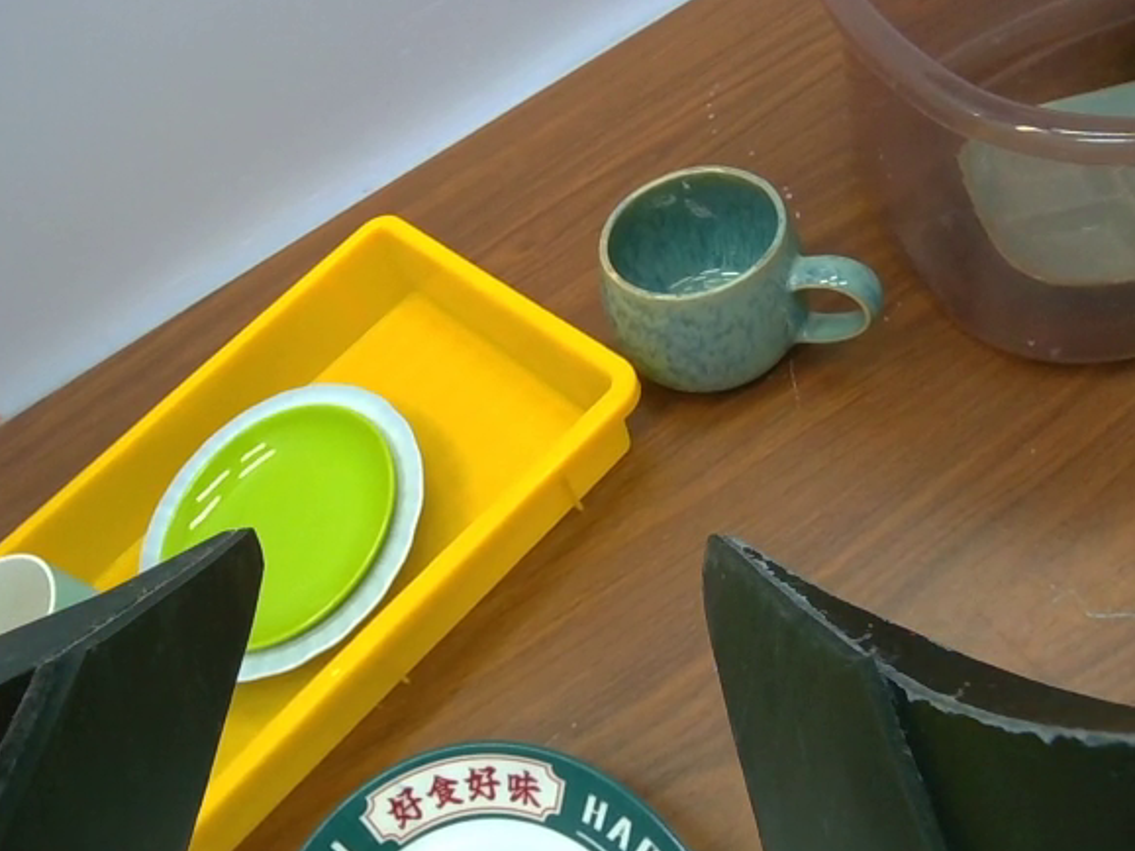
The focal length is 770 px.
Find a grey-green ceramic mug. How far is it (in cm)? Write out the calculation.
Pixel: (706, 269)
Opposite edges: (687, 170), (772, 366)
Apparent span = sqrt((772 - 687)^2 + (366 - 170)^2) = 214 px
True span ≈ 11.2 cm
Distance from the camera = focal length * true span / apparent span = 770 * 11.2 / 214 = 40.3 cm
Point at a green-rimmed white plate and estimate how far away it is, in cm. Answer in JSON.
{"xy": [483, 814], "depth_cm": 31.3}
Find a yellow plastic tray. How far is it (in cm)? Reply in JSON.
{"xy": [514, 400], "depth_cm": 46.3}
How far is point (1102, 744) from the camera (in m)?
0.050
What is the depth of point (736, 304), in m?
0.355
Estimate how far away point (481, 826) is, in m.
0.313
